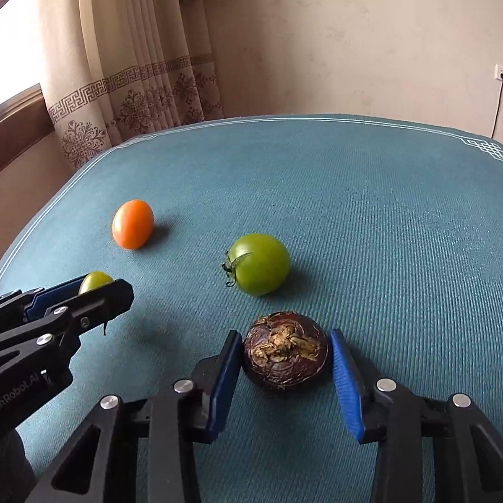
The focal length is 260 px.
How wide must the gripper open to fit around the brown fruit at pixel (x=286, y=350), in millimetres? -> Just about 36 millimetres.
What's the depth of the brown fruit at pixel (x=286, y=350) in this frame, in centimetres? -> 10.0 centimetres.
